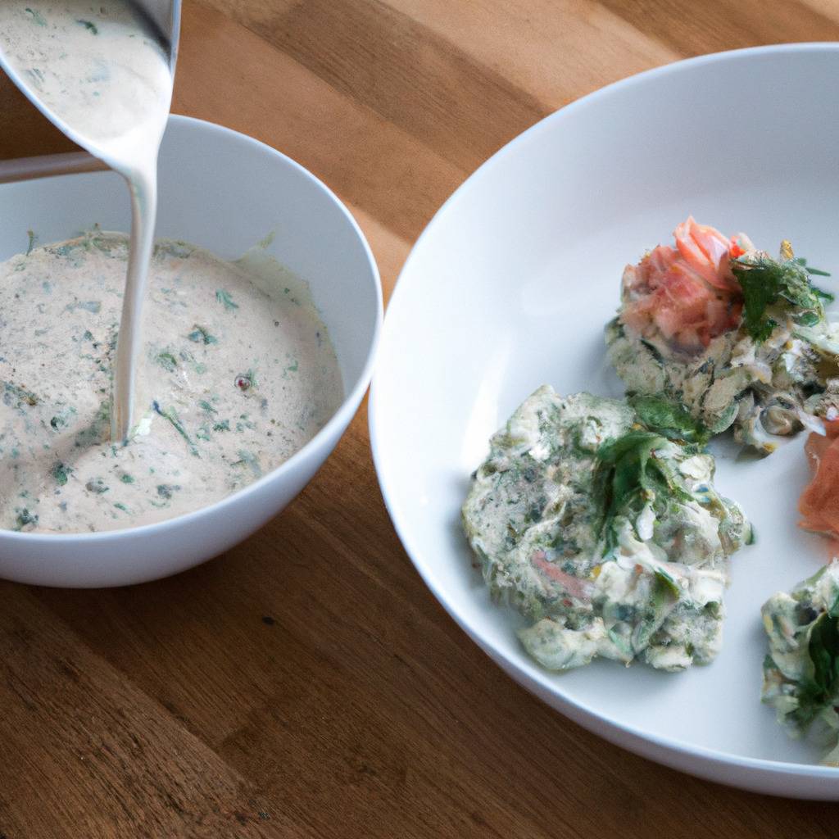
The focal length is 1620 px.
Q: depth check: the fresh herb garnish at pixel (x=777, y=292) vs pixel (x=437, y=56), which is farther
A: pixel (x=437, y=56)
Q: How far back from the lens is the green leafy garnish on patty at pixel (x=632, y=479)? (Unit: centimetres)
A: 42.7cm
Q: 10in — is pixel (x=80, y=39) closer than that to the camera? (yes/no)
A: no
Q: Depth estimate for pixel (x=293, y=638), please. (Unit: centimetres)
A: 44.5cm
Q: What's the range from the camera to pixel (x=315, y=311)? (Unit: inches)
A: 18.8in
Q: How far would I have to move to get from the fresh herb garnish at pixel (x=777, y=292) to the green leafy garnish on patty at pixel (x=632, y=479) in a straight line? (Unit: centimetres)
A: 7.8cm
